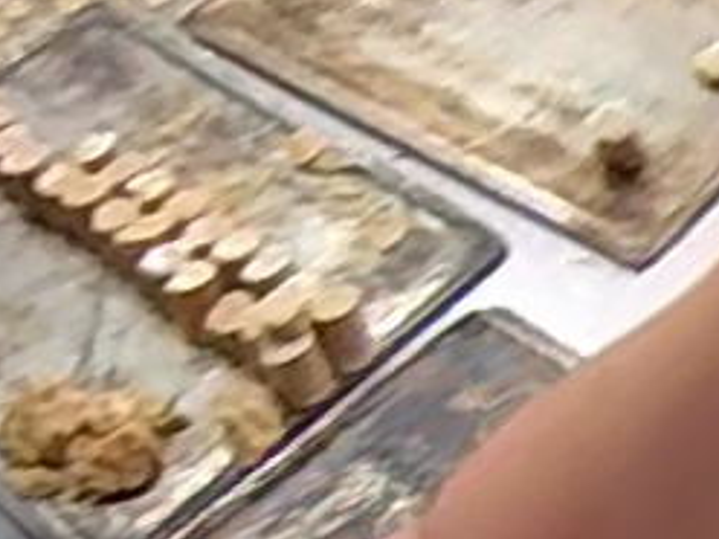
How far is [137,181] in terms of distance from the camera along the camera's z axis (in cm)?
115.5

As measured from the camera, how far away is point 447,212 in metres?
1.125

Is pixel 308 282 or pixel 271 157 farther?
pixel 271 157

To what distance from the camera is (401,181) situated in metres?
1.159

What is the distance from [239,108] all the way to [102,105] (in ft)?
0.357

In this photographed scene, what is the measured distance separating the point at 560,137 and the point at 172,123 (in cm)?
28.4

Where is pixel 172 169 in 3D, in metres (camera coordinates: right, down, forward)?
(-0.128, -0.069, 1.185)

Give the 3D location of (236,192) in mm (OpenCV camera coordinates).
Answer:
(-83, -52, 1165)

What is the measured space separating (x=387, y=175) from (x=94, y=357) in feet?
0.777

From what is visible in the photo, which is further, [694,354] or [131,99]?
[131,99]

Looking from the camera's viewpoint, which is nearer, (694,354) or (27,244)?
(694,354)

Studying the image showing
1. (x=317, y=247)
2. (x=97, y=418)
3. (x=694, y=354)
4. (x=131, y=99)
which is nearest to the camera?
(x=694, y=354)

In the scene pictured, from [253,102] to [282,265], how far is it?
0.624 ft

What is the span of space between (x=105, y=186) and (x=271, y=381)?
21.4 cm

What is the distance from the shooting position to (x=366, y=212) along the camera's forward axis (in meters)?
1.143

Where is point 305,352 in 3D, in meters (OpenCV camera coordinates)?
(-0.032, 0.049, 1.023)

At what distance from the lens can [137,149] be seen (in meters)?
1.188

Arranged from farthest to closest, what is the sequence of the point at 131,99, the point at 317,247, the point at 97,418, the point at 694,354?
the point at 131,99, the point at 317,247, the point at 97,418, the point at 694,354

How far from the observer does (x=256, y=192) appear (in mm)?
1168

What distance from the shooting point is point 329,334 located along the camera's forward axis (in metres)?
1.026

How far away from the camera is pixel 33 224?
3.874 feet

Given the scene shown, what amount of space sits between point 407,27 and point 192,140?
0.179 meters

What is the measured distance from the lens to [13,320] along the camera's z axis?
112.2 centimetres
